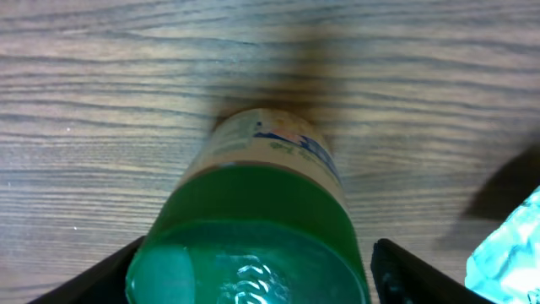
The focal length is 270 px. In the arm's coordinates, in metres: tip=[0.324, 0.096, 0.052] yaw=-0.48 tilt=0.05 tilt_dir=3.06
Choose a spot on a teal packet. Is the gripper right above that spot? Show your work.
Teal packet: at (515, 249)
Spot straight below the gripper: (272, 167)
Gap right in the picture ≈ 0.113 m
Gap up in the picture ≈ -0.021 m
Picture right, in the arm's axes = (cos(yaw), sin(yaw)) = (cos(-0.48), sin(-0.48)) = (0.887, -0.462)
Picture up, in the arm's axes = (-sin(yaw), cos(yaw)) = (0.462, 0.887)
Move = gap right × picture right + gap up × picture up = 0.113 × (0.887, -0.462) + (-0.021) × (0.462, 0.887) = (0.091, -0.071) m
Target = tip + move = (0.324, 0.096) + (0.091, -0.071) = (0.415, 0.025) m
Length of the move = √(0.091² + (-0.071)²) = 0.115 m
Lined up (within 0.02 m)? 0.115 ≥ 0.02, so no
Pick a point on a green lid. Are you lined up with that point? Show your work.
Green lid: at (253, 228)
Spot straight below the gripper: (272, 167)
Gap right in the picture ≈ -0.003 m
Gap up in the picture ≈ 0.027 m (measured in the arm's xy plane; from this camera angle, the point appears below the landing spot)
Picture right, in the arm's axes = (cos(yaw), sin(yaw)) = (cos(-0.48), sin(-0.48)) = (0.887, -0.462)
Picture up, in the arm's axes = (-sin(yaw), cos(yaw)) = (0.462, 0.887)
Move = gap right × picture right + gap up × picture up = -0.003 × (0.887, -0.462) + 0.027 × (0.462, 0.887) = (0.010, 0.025) m
Target = tip + move = (0.324, 0.096) + (0.010, 0.025) = (0.334, 0.121) m
Length of the move = √(0.010² + 0.025²) = 0.027 m
Lined up (within 0.02 m)? 0.027 ≥ 0.02, so no
